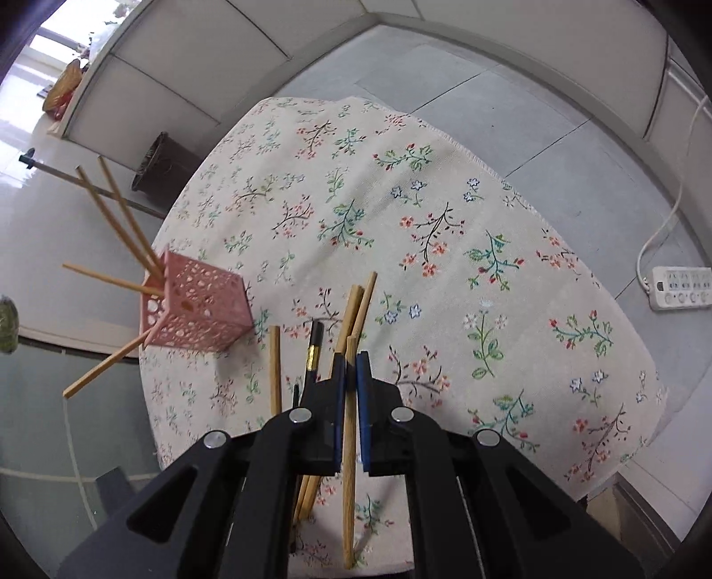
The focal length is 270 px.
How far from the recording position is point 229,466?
6.1cm

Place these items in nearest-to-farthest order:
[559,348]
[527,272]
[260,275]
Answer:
[559,348] → [527,272] → [260,275]

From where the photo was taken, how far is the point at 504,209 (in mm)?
175

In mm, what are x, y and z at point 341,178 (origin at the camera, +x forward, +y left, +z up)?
(253, 9, 114)

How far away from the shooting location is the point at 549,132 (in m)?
0.387

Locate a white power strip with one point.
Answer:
(681, 287)

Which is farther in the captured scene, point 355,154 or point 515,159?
point 515,159

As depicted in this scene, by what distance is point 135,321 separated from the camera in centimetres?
60.6

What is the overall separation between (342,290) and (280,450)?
6.74 inches

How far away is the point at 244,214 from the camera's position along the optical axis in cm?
31.7

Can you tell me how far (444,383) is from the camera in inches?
6.85

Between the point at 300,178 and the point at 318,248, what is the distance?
4.17 inches

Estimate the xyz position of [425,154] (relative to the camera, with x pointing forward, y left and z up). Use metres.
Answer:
(0.208, -0.064, 0.120)

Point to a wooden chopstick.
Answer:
(349, 445)

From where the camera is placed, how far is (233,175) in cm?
35.5

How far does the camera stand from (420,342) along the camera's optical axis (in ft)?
0.618

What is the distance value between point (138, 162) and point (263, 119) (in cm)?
98.0

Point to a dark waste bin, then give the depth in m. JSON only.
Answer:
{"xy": [163, 162], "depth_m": 0.725}

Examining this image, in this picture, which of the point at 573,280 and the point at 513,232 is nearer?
the point at 573,280

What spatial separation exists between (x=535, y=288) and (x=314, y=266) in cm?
18.2
